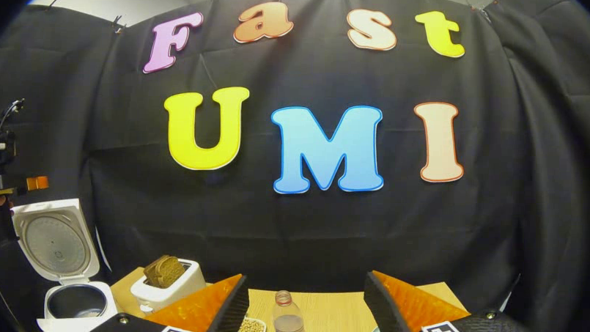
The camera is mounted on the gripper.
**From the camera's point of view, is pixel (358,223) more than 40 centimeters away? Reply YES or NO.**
YES

